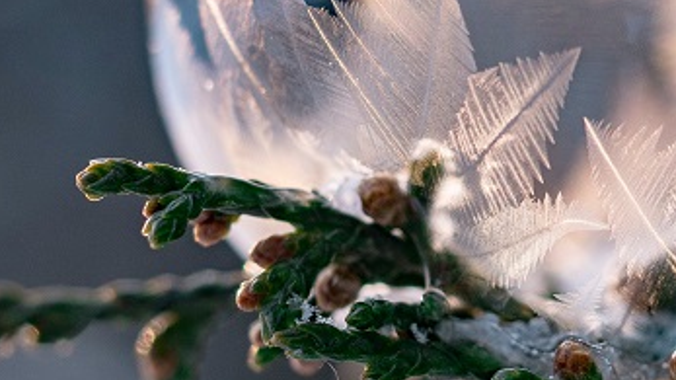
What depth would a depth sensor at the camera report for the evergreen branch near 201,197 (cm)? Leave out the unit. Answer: 10.3
